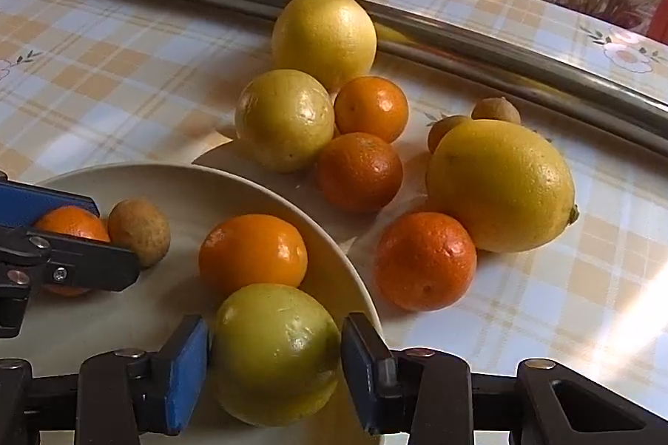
Suppose the lemon at column 285, row 111 is to be moved into the mandarin at column 425, row 258's column of the photo. Is the needed shift toward the left?
Answer:
no
Along the image's horizontal, which way should someone push the mandarin at column 425, row 258 to move it toward the lemon at column 285, row 111, right or left?
Answer:
left
Cutting away the image from the bottom up, is the lemon at column 285, row 111 gone before the mandarin at column 425, row 258?
Answer:
no
Would a gripper starting at the right edge of the image have more or less risk of hitting the yellow round fruit at column 495, row 174 than one at the left edge?
Answer:
more
